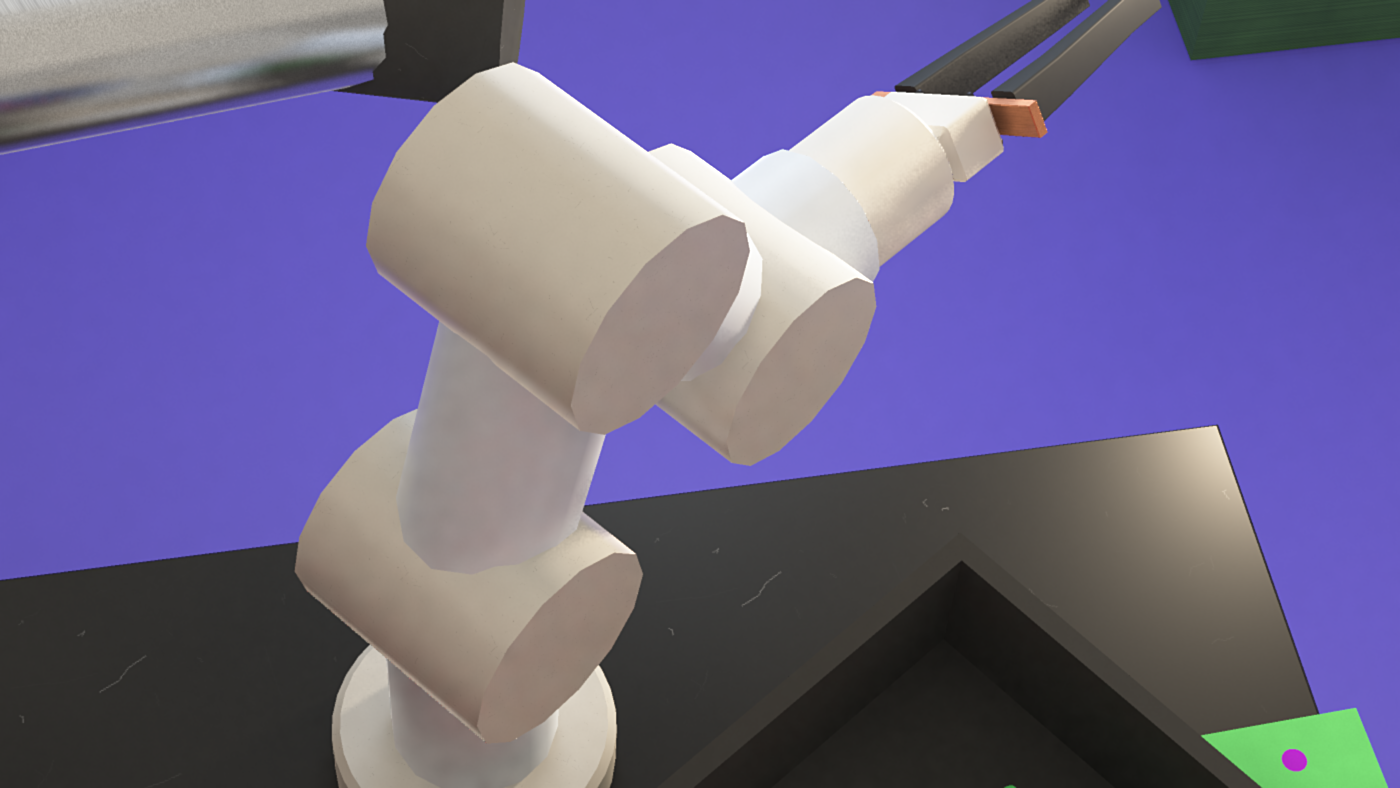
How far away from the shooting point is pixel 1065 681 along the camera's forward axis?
4.349ft

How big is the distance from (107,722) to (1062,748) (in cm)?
45.3

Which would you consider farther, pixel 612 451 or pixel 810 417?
pixel 612 451

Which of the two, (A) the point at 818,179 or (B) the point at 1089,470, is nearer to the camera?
(A) the point at 818,179

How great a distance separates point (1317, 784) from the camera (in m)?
1.358

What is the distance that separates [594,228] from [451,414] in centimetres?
11.8

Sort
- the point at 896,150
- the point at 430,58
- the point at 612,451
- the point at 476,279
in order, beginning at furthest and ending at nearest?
the point at 612,451, the point at 896,150, the point at 430,58, the point at 476,279

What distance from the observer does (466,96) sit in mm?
1076

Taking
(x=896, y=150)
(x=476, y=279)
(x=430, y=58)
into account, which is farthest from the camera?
(x=896, y=150)

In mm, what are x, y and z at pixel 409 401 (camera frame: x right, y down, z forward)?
(-228, 6, 2238)

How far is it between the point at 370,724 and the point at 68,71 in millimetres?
351

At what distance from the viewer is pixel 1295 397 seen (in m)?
2.280

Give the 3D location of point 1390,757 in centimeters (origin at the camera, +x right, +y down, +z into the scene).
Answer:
(50.6, 26.7, 209.3)

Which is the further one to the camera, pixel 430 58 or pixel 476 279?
pixel 430 58

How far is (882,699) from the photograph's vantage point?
137.1 centimetres

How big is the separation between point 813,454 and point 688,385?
1.005 meters

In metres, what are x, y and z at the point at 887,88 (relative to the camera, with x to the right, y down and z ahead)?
(0.161, -0.263, 2.453)

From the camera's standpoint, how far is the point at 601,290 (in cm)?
103.5

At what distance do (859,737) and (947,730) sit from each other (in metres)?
0.043

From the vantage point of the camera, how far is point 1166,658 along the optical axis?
1396 mm

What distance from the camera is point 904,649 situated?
1356mm

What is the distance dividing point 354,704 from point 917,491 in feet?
1.027

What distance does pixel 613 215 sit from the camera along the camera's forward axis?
41.16 inches
